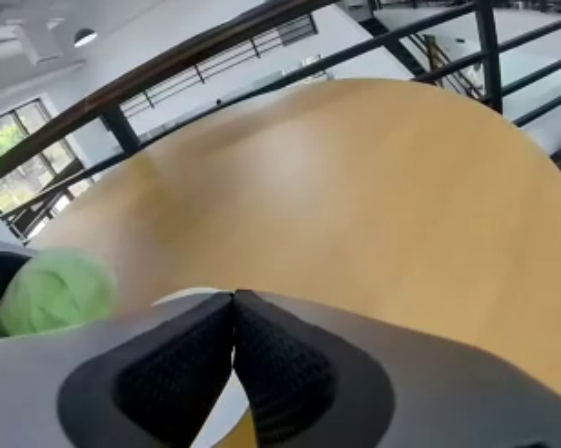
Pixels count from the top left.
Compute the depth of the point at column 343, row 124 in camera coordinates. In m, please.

0.432 m

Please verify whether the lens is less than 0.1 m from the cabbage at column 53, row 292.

No

